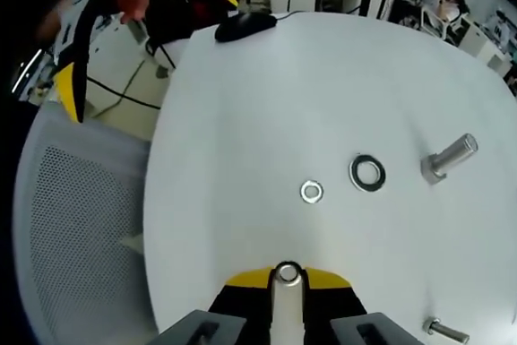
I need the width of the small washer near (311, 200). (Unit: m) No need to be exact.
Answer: 0.02 m.
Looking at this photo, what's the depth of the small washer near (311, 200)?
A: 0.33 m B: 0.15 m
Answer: B: 0.15 m
